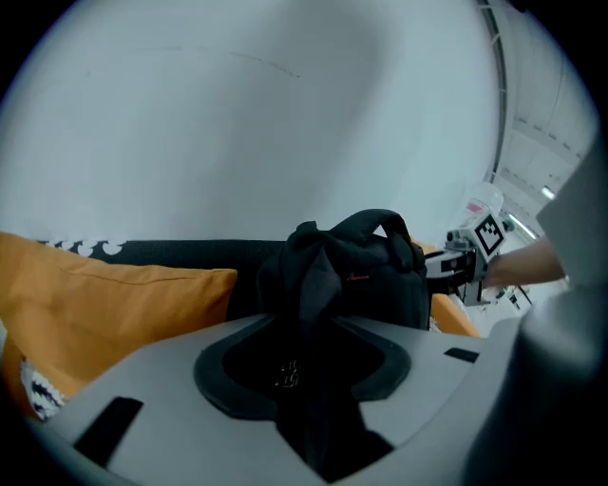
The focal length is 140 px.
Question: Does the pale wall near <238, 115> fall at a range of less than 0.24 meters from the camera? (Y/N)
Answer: Y.

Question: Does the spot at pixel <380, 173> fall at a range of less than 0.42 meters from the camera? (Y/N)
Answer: Y.

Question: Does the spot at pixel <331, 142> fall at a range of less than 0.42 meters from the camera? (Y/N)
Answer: Y.

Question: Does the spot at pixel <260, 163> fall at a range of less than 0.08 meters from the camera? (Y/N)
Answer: N.

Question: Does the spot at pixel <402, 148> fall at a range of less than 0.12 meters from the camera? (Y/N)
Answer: N.

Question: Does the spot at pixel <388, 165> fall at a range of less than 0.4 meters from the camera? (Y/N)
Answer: Y.

